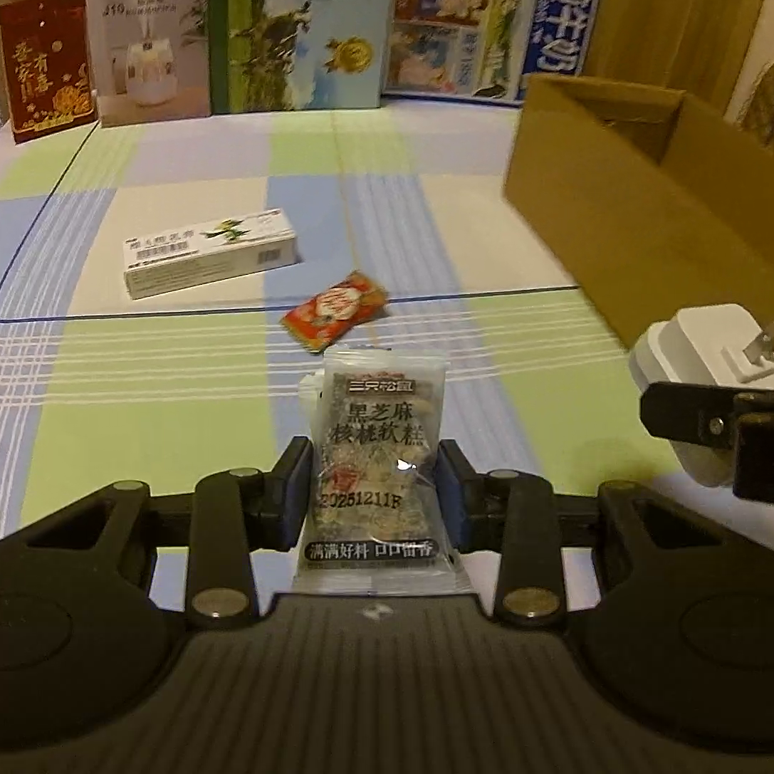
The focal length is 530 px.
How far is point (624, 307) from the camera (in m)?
0.358
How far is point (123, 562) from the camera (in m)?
0.069
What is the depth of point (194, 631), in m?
0.056
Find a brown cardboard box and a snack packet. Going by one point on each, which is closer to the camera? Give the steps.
Brown cardboard box: at (665, 208), depth ≈ 29.7 cm
Snack packet: at (356, 298), depth ≈ 35.3 cm
Comparison: 29.7 < 35.3
Answer: brown cardboard box
